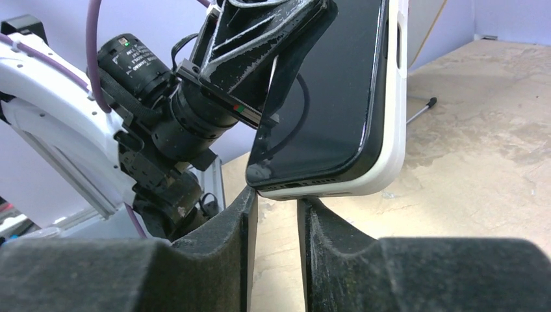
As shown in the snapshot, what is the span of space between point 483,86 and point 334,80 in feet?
1.813

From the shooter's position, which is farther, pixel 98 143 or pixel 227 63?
pixel 98 143

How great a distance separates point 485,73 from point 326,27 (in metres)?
0.579

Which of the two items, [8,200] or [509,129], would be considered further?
[8,200]

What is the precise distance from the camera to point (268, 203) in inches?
19.55

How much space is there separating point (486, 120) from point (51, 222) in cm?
109.9

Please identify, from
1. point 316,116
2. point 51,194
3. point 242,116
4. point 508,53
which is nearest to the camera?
point 316,116

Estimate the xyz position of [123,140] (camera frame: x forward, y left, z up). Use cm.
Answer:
(28.5, 16.0, 2.1)

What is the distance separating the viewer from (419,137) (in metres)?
0.476

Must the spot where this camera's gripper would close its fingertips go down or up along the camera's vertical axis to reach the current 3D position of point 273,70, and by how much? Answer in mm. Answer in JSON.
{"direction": "up", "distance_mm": 65}

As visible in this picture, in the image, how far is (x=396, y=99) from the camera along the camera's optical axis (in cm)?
8.9

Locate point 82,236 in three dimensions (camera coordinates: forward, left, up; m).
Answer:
(0.649, 0.460, -0.176)

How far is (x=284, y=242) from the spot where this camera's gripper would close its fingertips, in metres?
0.280

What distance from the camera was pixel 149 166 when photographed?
28.3cm

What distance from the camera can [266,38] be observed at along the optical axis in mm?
150

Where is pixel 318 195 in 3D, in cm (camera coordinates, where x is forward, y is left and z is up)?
(10.6, -1.4, -1.3)

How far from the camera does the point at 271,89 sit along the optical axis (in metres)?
0.146

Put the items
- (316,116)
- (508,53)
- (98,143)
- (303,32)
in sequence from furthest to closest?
(508,53) → (98,143) → (303,32) → (316,116)

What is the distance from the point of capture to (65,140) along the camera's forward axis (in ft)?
1.163

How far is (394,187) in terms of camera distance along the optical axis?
1.344 feet

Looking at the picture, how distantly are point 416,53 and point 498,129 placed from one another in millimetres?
268

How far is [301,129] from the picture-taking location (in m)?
0.111

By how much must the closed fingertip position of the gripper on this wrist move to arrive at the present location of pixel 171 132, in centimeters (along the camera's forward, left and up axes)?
(10.3, 9.7, 4.0)

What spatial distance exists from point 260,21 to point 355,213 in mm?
300

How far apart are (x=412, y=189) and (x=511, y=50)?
1.454 feet

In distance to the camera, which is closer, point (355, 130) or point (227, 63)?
point (355, 130)

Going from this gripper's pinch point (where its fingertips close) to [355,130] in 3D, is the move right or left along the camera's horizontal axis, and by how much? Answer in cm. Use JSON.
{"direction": "right", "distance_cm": 2.5}
